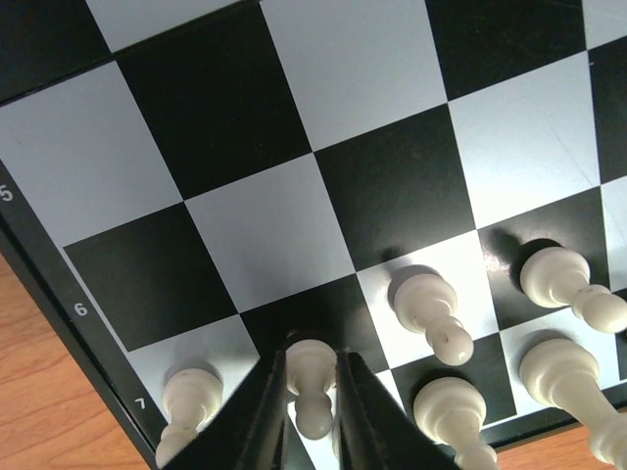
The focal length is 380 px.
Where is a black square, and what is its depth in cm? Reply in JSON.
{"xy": [323, 313], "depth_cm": 10.0}
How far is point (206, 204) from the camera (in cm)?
8.8
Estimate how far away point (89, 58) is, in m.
0.077
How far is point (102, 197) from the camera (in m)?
0.086
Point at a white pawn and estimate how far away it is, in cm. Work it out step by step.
Pixel: (312, 377)
Edge pixels: (311, 340), (311, 440)
Size in the image = 440 − 340 = 100 px
True size ≈ 2.4 cm
Distance = focal length × true size / size in the image = 380 × 2.4 / 100 = 9.1 cm
